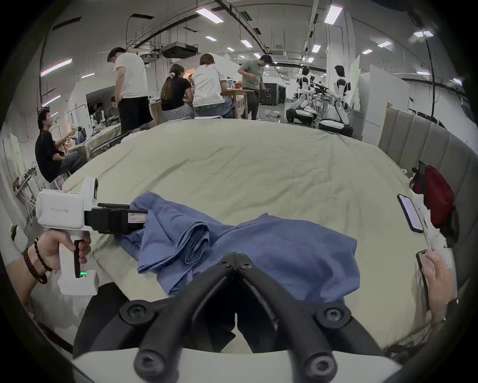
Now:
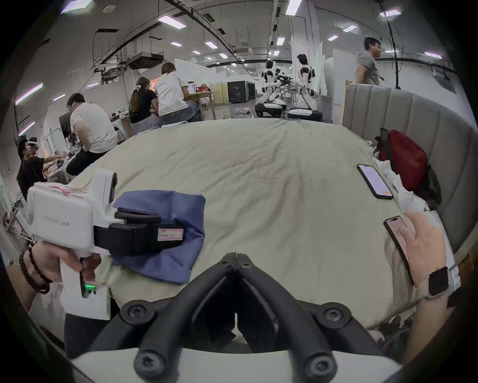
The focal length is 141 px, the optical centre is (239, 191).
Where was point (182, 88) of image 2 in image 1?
[220, 82]
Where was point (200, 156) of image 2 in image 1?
[252, 159]
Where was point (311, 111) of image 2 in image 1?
[342, 124]
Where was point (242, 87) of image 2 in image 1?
[273, 89]
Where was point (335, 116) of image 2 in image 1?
[366, 134]
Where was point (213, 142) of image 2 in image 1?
[262, 145]
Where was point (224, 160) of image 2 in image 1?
[281, 169]
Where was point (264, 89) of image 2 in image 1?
[297, 95]
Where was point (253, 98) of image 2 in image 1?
[282, 102]
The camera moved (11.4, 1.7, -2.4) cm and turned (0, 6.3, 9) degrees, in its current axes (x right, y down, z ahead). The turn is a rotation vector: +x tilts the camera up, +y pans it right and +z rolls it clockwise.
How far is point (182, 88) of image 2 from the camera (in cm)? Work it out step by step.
In image 1: (220, 82)
Lens distortion: too large to triangulate
Estimated depth ≈ 121.1 cm
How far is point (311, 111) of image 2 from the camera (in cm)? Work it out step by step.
In image 1: (342, 124)
Lens distortion: too large to triangulate
Estimated depth ≈ 225.5 cm
